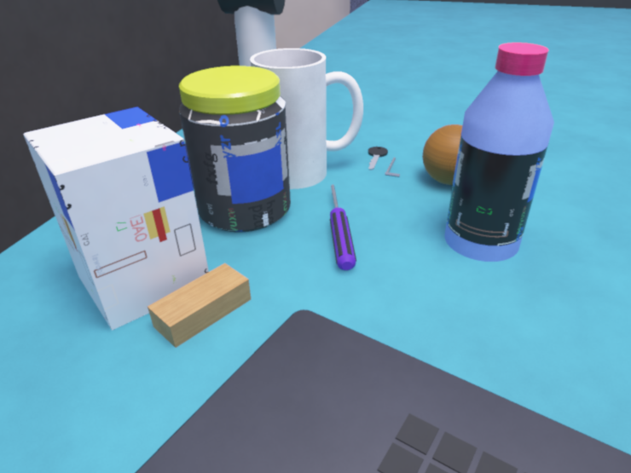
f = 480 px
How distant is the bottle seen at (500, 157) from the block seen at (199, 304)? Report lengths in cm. ~21.9 cm
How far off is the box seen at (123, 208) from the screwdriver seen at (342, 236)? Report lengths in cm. ~16.2 cm
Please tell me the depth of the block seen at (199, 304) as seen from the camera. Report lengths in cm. ~30.4 cm
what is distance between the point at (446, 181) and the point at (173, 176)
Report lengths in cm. ~26.1 cm
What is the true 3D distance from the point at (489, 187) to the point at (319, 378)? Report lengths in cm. ~17.7 cm
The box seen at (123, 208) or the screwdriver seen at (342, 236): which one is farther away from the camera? The screwdriver
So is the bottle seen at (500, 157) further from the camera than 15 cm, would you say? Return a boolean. True
